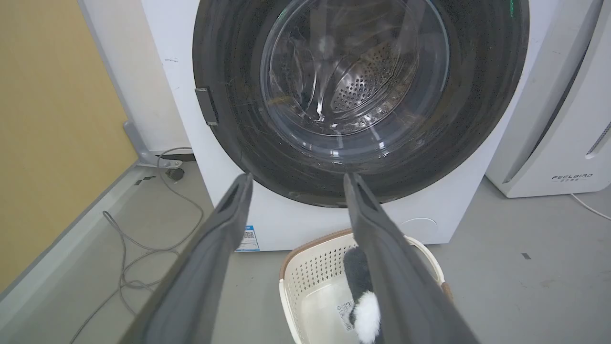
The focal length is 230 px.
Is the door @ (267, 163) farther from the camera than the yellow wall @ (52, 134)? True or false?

false

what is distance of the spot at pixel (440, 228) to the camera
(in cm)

59.2

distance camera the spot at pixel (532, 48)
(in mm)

342

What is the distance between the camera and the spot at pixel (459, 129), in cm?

39.0

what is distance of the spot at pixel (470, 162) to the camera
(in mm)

468

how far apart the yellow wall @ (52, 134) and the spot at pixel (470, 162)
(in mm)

1119

